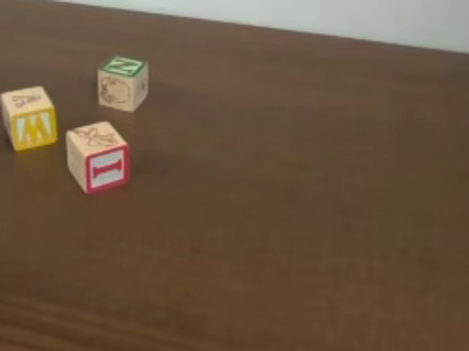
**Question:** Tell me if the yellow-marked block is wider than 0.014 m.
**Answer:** Yes

